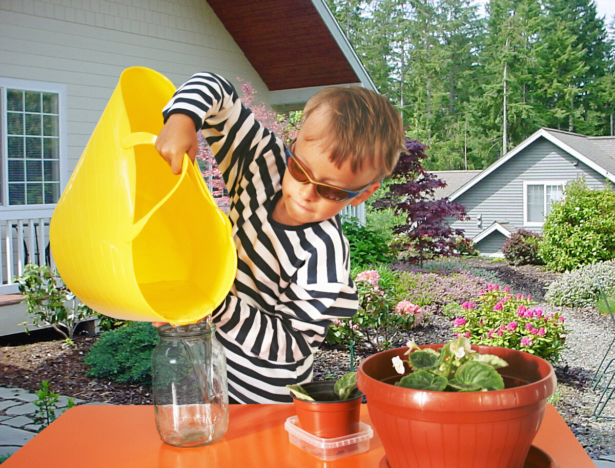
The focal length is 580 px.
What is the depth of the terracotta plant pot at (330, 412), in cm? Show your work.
Endpoints: (289, 393), (363, 393)
Physical size ≈ 10.8 cm
Size in pixels = 363 - 289 = 74 px
Distance = focal length × physical size / size in pixels = 580 × 10.8 / 74 = 84.6 cm
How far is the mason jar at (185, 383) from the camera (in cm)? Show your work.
Endpoints: (185, 324), (193, 446)
Physical size ≈ 19.5 cm
Size in pixels = √((193 - 185)² + (446 - 324)²) = 122 px
Distance = focal length × physical size / size in pixels = 580 × 19.5 / 122 = 92.7 cm
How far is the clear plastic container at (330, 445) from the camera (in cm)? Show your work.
Endpoints: (284, 427), (373, 436)
Physical size ≈ 13.2 cm
Size in pixels = √((373 - 284)² + (436 - 427)²) = 89 px
Distance = focal length × physical size / size in pixels = 580 × 13.2 / 89 = 86.0 cm
